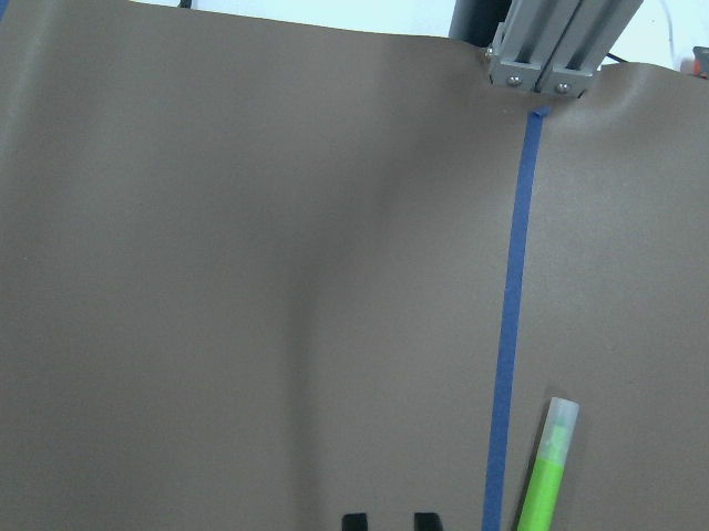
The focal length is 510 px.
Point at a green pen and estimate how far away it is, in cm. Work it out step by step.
Pixel: (547, 472)
Opposite edges: (534, 463), (563, 470)
Apparent span = √((563 - 534)² + (470 - 463)²) = 30 px
Real span ≈ 1.6 cm
Depth = focal length × real span / apparent span = 510 × 1.6 / 30 = 27.2 cm
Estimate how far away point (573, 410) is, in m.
0.292
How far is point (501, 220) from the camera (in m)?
0.330
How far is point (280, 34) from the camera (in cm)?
37.0
